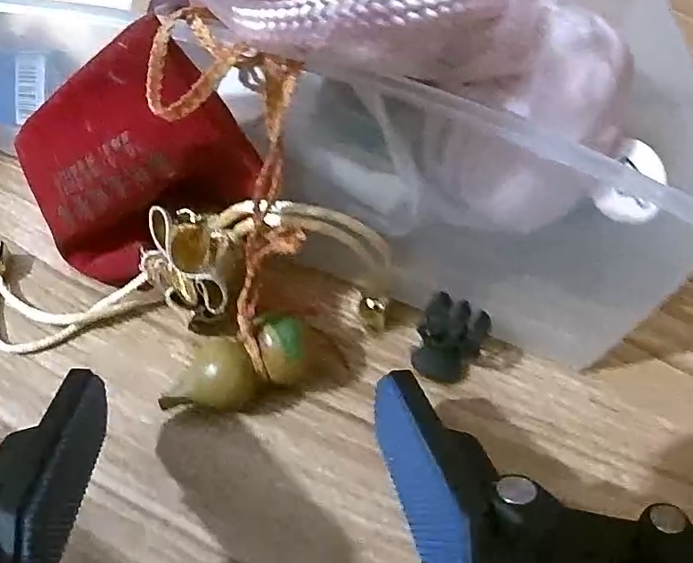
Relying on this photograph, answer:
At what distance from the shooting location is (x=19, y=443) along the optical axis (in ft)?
0.257

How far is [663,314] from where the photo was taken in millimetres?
174

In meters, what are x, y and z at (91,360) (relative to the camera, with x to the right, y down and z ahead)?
(-0.069, 0.022, 0.138)

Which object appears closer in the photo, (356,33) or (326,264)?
(356,33)

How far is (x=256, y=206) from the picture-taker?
0.118 meters

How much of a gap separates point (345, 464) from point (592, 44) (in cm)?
11.3

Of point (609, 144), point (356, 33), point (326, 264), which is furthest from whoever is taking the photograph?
point (326, 264)

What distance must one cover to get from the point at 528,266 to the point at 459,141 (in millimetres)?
40

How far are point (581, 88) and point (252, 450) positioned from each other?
0.368ft

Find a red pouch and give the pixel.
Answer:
[129,170]

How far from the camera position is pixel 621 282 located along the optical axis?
123mm

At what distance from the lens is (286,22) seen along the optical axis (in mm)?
84

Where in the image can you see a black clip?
[450,335]

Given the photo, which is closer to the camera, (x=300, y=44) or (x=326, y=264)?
(x=300, y=44)

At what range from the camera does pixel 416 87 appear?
10.1cm

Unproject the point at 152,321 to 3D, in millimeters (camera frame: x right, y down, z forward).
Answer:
(-54, 12, 148)

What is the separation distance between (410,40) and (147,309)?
10.6 centimetres

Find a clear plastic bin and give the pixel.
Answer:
[681,225]

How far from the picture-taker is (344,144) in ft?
0.389

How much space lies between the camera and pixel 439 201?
12.3cm
